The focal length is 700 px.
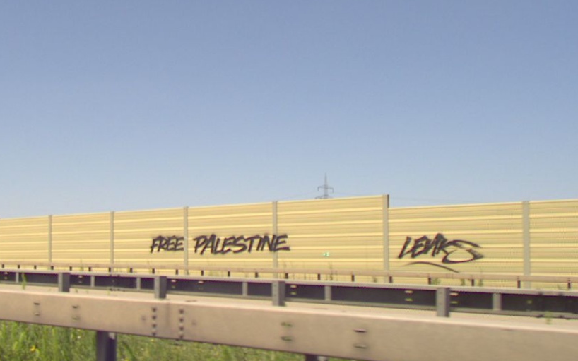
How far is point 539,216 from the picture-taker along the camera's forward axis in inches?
1046

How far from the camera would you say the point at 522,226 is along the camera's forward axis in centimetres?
2679

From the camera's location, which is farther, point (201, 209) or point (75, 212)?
point (75, 212)

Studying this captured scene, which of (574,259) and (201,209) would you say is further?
(201,209)

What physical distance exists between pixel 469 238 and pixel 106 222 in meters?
18.5

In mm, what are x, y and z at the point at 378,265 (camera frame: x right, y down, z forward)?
(3407, 3314, 29242)

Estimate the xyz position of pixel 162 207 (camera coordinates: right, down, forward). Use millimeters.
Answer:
(-6263, 1305, 34797)

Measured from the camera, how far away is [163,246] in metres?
34.5

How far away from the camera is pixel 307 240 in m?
30.8

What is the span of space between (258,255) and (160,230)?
19.1ft

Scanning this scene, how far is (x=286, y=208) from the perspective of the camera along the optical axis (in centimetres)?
3143

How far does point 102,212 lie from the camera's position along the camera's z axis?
3688 centimetres

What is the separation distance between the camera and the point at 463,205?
91.3 feet

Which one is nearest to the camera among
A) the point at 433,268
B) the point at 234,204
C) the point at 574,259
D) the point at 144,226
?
the point at 574,259

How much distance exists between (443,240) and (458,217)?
1012 millimetres

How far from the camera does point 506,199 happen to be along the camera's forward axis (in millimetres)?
27089

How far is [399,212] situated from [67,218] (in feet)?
62.3

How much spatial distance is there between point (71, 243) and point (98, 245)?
2.13m

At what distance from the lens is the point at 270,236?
31.7 m

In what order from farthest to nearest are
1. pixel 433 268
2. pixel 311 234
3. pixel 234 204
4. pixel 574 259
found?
pixel 234 204 → pixel 311 234 → pixel 433 268 → pixel 574 259

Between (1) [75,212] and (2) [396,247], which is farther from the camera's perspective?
(1) [75,212]

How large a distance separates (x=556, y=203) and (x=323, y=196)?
8.56 meters

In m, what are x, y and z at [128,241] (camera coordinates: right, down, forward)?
(-8.28, 3.04, 35.78)
